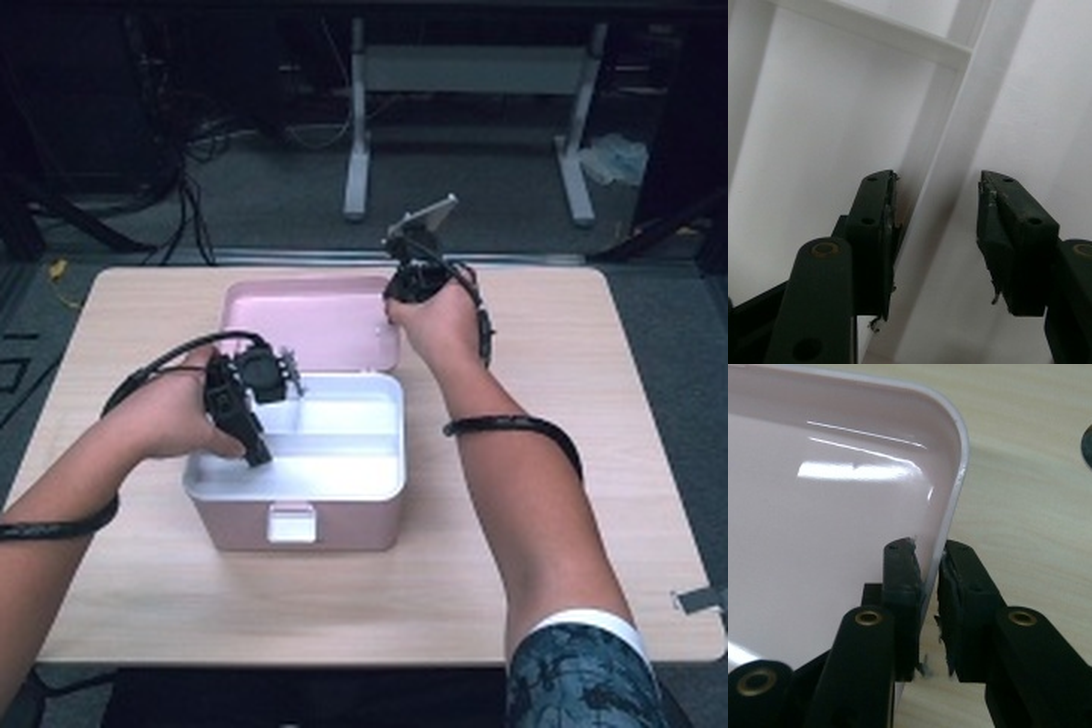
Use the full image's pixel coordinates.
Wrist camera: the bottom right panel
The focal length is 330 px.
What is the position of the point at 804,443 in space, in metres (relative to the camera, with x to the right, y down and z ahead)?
(-0.062, -0.060, 0.191)

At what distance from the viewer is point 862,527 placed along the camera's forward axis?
0.179 metres

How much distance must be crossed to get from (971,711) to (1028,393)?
22.4 cm

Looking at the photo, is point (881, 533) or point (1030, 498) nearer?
point (881, 533)

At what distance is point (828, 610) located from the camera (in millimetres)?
173

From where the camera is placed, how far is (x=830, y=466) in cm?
18.7

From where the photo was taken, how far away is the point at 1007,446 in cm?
23.9

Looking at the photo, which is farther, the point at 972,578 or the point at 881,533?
the point at 881,533

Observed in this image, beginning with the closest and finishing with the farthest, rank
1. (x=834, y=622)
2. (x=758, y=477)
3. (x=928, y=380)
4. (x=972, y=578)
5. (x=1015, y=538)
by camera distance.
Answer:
1. (x=972, y=578)
2. (x=834, y=622)
3. (x=758, y=477)
4. (x=1015, y=538)
5. (x=928, y=380)

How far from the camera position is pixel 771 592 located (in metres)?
0.180

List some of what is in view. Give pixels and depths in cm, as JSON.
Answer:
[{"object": "table", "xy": [1068, 561], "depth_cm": 21.5}]

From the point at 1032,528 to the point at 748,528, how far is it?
0.179 metres

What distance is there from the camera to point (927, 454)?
0.577 ft

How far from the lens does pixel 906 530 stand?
175mm

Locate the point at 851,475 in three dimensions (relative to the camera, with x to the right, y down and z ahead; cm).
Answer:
(-3.3, -4.0, 18.4)

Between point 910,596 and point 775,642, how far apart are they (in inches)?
4.91

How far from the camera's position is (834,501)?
18.3cm

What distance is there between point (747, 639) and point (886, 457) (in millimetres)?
127
